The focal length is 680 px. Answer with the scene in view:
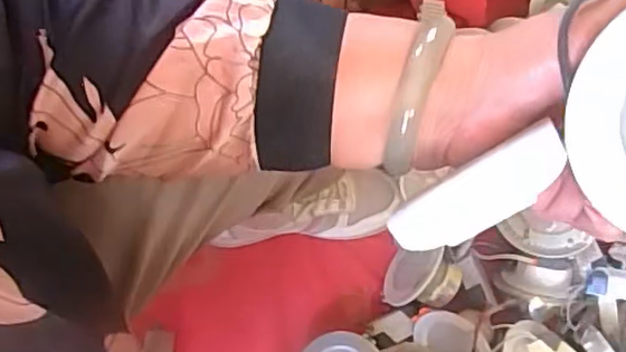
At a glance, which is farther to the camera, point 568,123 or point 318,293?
point 318,293

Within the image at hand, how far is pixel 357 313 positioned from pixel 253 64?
56.4 cm

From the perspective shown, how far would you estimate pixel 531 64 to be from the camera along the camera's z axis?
276 mm

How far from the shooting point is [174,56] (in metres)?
0.29

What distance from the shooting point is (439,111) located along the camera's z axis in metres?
0.30

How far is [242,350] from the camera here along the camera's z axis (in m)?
0.81

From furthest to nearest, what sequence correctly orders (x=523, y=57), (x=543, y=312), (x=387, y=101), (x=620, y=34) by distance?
(x=543, y=312) → (x=387, y=101) → (x=523, y=57) → (x=620, y=34)

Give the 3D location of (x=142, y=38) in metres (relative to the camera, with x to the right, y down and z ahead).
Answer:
(-0.071, -0.057, 0.291)

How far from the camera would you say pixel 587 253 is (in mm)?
737

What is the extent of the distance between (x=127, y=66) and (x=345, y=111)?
9.6 centimetres

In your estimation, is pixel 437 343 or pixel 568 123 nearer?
pixel 568 123

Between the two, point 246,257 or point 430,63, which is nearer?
point 430,63

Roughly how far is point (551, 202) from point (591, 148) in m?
0.04

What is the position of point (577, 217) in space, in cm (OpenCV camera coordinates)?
(11.9, 1.9, 29.9)

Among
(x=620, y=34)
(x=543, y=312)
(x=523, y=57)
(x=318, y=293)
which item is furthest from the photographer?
(x=318, y=293)

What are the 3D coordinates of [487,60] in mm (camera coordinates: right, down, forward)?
(74, -48, 285)

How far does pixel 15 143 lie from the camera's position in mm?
286

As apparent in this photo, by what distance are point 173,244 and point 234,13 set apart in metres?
0.18

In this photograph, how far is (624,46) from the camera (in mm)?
251

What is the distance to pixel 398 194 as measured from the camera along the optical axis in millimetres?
800

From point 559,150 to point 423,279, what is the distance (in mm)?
480

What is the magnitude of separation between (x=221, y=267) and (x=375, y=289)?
18.6cm

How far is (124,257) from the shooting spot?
0.41 meters
